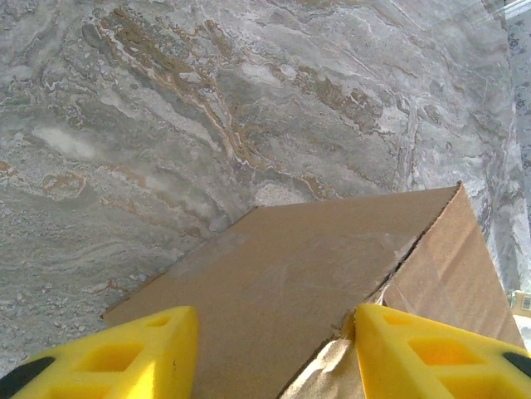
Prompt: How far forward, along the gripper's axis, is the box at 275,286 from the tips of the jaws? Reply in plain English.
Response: 28 millimetres more.

